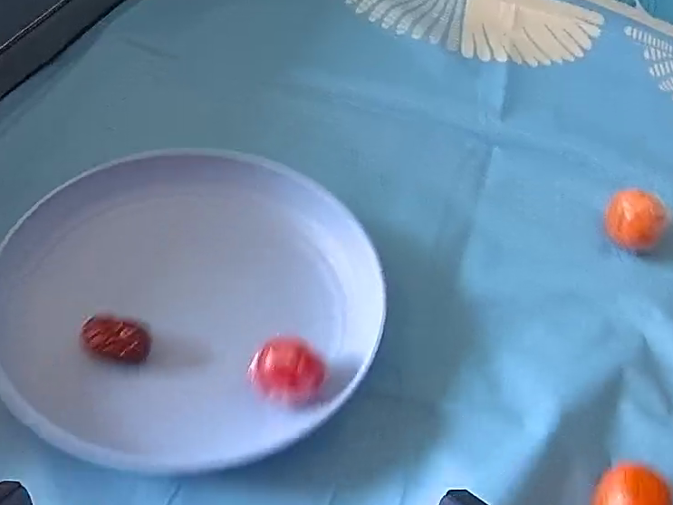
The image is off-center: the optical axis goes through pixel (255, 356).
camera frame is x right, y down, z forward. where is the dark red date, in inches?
(-2.2, 0.0, 12.2)
